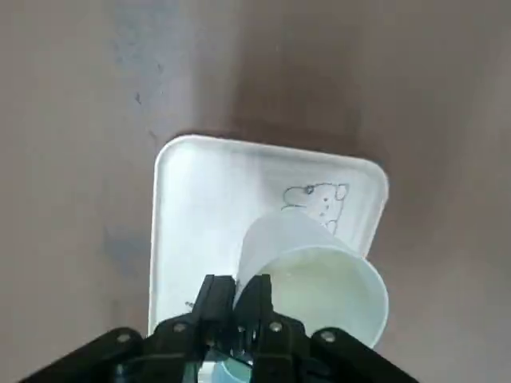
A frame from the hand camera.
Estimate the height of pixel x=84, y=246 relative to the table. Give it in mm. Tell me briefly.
Its height is 0 mm.
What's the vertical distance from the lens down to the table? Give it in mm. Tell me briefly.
It's 277 mm up.
